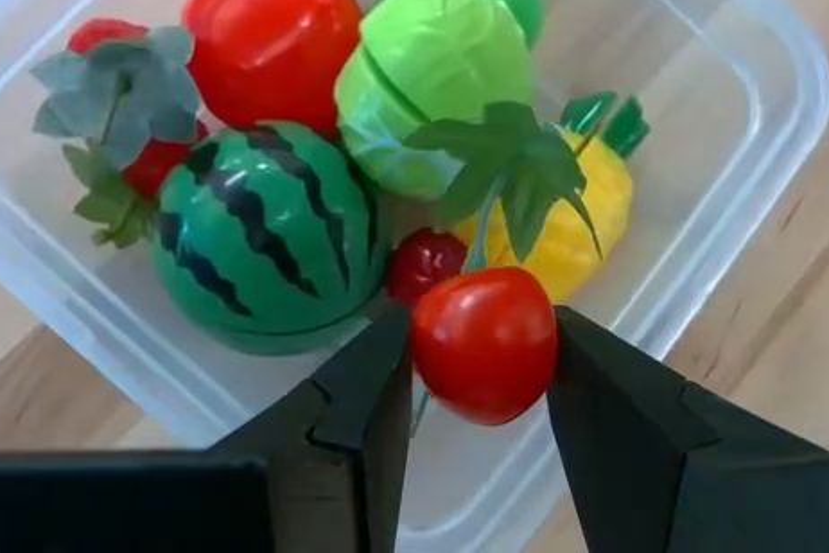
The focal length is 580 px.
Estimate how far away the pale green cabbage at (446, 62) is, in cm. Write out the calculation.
Real size ≈ 4.9 cm
Opposite edges: (353, 156), (504, 5)
Size in the image = √((504 − 353)² + (156 − 5)²) = 214 px
Depth = focal length × real size ÷ size in the image = 580 × 4.9 ÷ 214 = 13.3 cm
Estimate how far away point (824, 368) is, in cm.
20.6
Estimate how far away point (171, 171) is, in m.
0.14
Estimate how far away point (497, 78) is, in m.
0.13
